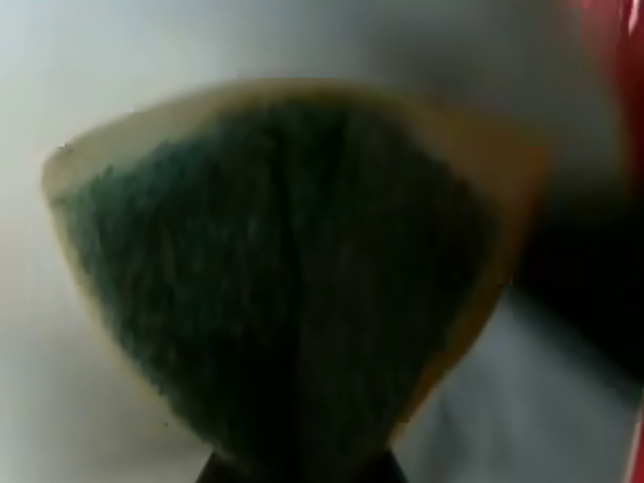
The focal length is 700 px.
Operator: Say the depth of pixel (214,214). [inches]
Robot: About 3.0 inches.
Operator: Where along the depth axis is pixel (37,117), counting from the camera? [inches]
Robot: 3.2 inches.
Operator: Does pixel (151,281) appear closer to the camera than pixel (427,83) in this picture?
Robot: Yep.
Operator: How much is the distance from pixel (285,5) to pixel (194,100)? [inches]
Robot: Close to 0.7 inches.
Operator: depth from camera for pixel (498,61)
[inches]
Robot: The depth is 3.9 inches.
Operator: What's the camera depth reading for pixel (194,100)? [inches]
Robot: Maybe 3.4 inches.
